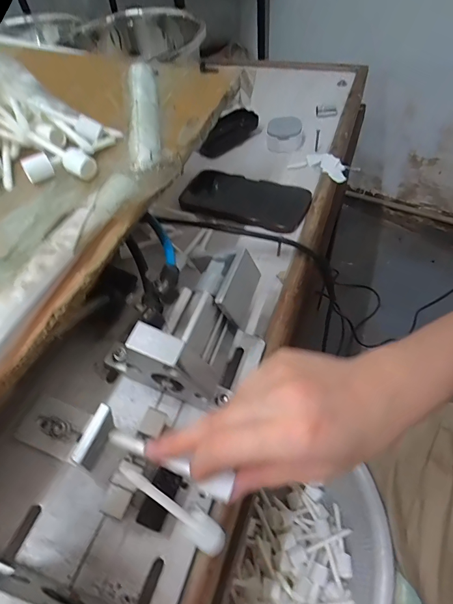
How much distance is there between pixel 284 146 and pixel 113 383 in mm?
434

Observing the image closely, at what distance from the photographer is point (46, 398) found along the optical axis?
0.276 metres

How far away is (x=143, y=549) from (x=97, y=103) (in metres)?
0.393

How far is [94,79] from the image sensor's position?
0.383 m

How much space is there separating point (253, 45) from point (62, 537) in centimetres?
152.8

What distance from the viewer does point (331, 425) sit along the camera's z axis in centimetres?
18.8

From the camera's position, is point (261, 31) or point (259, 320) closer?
point (259, 320)

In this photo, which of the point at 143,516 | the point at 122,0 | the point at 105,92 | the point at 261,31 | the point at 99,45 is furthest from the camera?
the point at 122,0

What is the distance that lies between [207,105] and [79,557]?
38.5 cm

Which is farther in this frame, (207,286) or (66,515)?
(207,286)

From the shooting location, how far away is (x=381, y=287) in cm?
126.9

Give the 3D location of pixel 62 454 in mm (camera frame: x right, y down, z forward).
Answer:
(-117, 109, 262)

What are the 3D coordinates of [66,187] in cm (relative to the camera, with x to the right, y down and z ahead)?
(-13.3, -9.5, 30.5)

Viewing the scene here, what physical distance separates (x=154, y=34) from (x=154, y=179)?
0.533 metres

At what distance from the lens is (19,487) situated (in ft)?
0.823

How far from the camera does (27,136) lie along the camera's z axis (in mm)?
323

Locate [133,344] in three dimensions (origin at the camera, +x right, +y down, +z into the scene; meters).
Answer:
(-0.063, 0.029, 0.247)

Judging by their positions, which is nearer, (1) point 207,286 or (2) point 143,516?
(2) point 143,516

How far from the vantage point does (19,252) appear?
271 mm

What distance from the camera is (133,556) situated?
0.811ft

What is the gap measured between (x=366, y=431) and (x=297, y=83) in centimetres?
74.6

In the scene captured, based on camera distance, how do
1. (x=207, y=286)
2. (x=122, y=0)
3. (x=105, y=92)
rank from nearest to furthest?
(x=207, y=286), (x=105, y=92), (x=122, y=0)

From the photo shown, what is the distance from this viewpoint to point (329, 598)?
42.7cm
